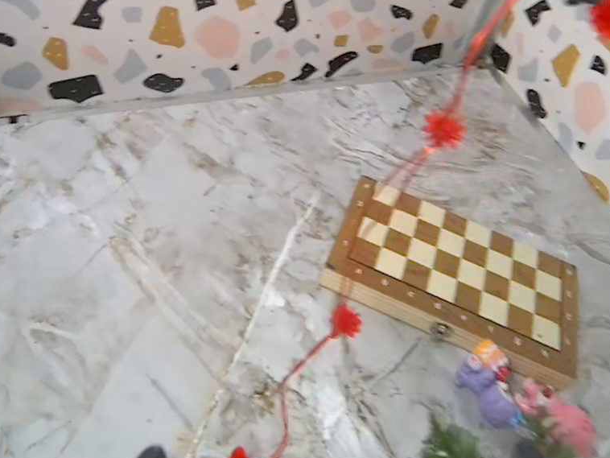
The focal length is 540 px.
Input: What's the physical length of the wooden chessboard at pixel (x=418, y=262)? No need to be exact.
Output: Approx. 9in.
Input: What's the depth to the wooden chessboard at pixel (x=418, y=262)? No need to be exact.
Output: Approx. 20in.
